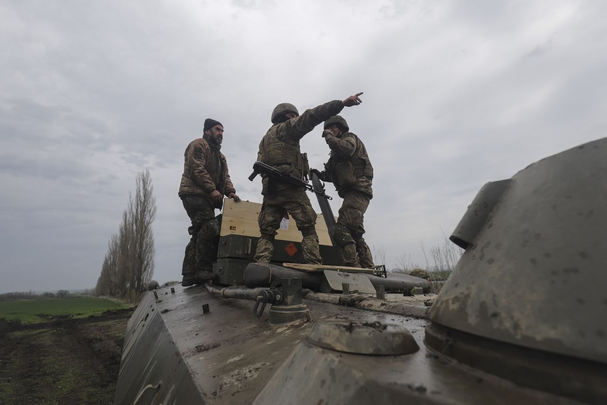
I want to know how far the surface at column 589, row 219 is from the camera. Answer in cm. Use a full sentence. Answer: The surface at column 589, row 219 is at a depth of 132.6 cm.
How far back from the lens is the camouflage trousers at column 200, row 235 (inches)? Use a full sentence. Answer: The camera is separated from the camouflage trousers at column 200, row 235 by 191.4 in.
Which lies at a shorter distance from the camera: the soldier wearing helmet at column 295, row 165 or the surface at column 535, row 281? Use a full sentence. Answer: Of the soldier wearing helmet at column 295, row 165 and the surface at column 535, row 281, the one in front from the camera's view is the surface at column 535, row 281.
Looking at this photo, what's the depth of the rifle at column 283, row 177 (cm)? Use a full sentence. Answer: The depth of the rifle at column 283, row 177 is 411.3 cm.
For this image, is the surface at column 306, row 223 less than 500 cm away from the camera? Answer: yep
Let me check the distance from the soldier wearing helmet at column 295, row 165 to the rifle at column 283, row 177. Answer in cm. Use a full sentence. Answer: Measured in 3D, the distance from the soldier wearing helmet at column 295, row 165 to the rifle at column 283, row 177 is 25.7 cm.
